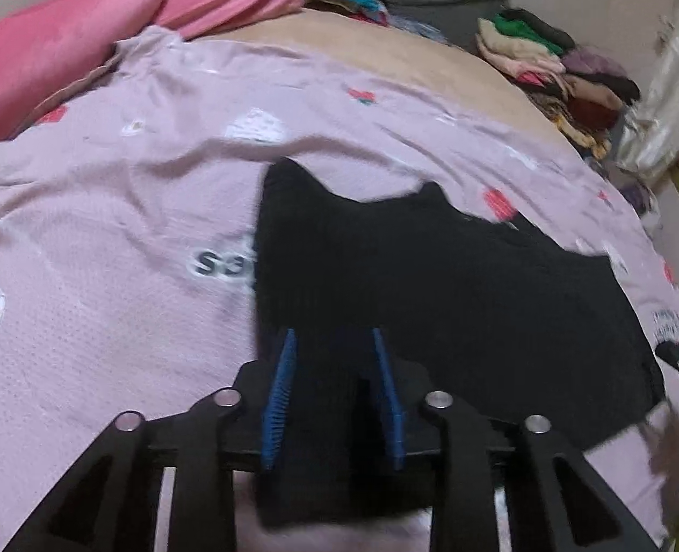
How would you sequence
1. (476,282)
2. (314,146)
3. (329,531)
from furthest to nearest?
(314,146), (476,282), (329,531)

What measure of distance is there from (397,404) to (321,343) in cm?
7.9

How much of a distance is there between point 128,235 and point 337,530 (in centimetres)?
21.6

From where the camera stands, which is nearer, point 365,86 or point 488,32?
point 365,86

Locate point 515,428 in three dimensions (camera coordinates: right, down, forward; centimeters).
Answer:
(4.3, 3.8, 6.6)

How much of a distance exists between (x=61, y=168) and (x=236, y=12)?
0.709 m

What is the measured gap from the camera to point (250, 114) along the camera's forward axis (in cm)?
29.8

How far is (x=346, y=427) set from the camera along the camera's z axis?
4.84 inches

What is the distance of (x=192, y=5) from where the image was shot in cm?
49.7

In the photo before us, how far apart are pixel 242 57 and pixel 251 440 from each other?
56.7cm

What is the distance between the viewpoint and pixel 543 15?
4.418 ft

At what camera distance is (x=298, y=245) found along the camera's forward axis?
0.185 metres

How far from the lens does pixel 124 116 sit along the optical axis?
0.947 feet

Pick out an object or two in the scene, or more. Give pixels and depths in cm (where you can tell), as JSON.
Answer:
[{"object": "black garment", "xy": [439, 291], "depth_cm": 21.6}, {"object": "blanket", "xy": [36, 49]}]

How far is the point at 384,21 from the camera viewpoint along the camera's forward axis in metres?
1.195

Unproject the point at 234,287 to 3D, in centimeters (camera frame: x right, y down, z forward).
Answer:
(-6.5, 0.8, 19.9)

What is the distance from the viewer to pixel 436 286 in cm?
21.7

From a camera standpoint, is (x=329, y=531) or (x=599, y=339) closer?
(x=329, y=531)
